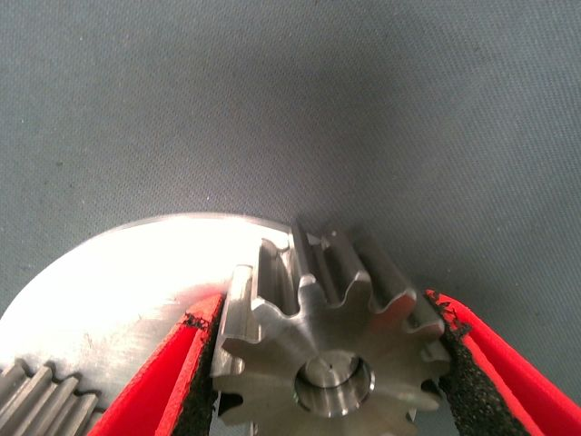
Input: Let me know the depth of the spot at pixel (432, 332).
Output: That's 2.8 inches.
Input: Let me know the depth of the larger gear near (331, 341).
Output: That's 2.7 inches.
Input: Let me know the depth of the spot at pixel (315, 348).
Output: That's 2.8 inches.
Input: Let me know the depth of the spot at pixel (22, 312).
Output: That's 3.9 inches.
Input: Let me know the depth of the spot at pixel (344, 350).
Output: That's 2.8 inches.
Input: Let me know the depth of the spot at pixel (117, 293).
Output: That's 3.9 inches.
